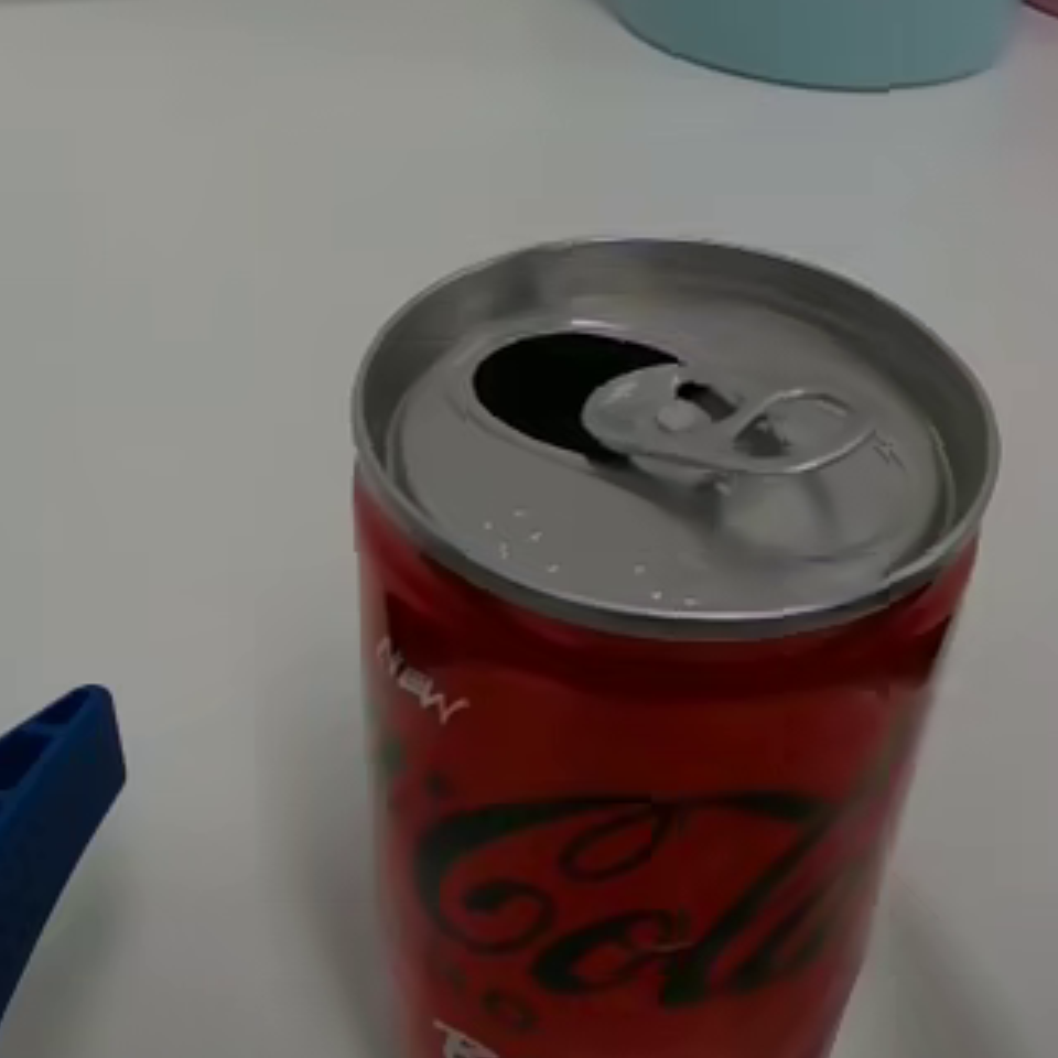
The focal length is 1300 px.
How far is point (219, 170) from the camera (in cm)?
36.9
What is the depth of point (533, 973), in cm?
11.2
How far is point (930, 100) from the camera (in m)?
0.446
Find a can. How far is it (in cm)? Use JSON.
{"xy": [656, 623], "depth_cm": 9.1}
